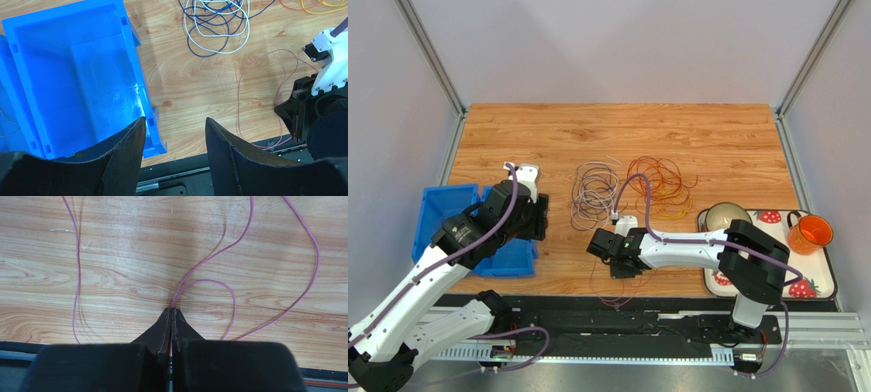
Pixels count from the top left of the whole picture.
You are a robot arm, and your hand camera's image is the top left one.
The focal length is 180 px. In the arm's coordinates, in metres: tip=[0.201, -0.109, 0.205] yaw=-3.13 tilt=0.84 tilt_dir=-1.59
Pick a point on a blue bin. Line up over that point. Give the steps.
Blue bin: pixel (73, 73)
Where the gripper would land: (171, 105)
Offset right in the image ≈ -0.183 m
Offset up in the image ≈ 0.059 m
Image right, in the arm's axes = (cos(yaw), sin(yaw)) = (cos(-3.13), sin(-3.13)) = (-1.000, -0.012)
Image up, in the arm's axes = (-sin(yaw), cos(yaw)) = (0.012, -1.000)
Move = offset right × image right + offset up × image up = -0.183 × (-1.000, -0.012) + 0.059 × (0.012, -1.000) = (0.184, -0.057) m
Target = tip + move = (0.201, -0.109) + (0.184, -0.057) = (0.385, -0.166) m
Length of the move = √(0.184² + (-0.057)²) = 0.193 m
Lined up already (within 0.02 m)? 0.193 ≥ 0.02, so no
